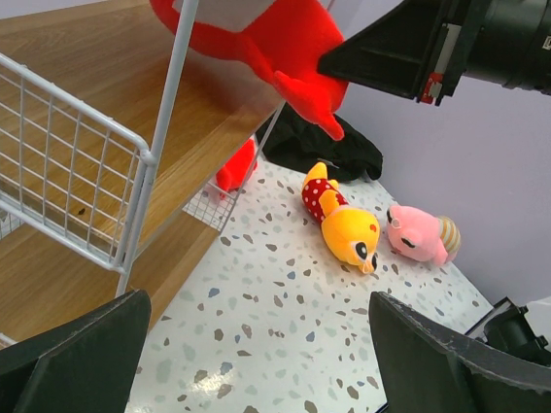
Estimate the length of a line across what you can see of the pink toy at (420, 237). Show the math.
True size: about 8.8 cm
Opposite edges: (414, 259), (428, 214)
Size in the image = sqrt((428 - 414)^2 + (259 - 214)^2) = 47 px
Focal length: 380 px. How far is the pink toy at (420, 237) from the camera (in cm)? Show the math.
Depth = focal length * true size / size in the image = 380 * 8.8 / 47 = 71.1 cm
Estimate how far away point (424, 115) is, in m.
0.867
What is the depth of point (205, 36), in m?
0.297
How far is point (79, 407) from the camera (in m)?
0.095
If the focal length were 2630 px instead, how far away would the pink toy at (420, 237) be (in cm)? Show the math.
Depth = focal length * true size / size in the image = 2630 * 8.8 / 47 = 492.4 cm
